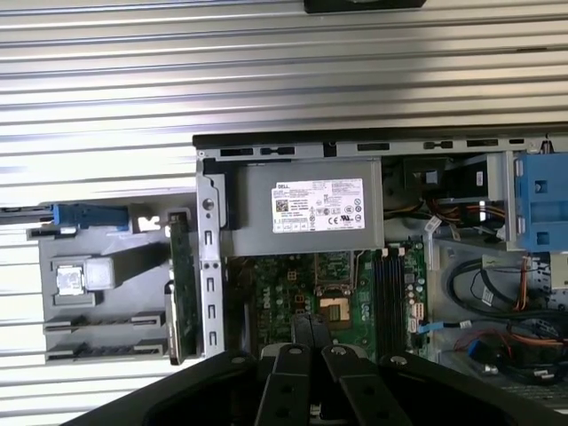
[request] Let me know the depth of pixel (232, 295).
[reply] 30.2 cm
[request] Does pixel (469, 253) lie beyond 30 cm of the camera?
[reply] Yes
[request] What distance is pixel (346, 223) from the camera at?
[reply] 29.8 cm
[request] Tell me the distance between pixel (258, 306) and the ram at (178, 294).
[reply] 10.7 cm
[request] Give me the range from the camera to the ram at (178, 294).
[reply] 37.9 cm
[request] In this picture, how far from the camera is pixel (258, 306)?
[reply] 44.1 cm
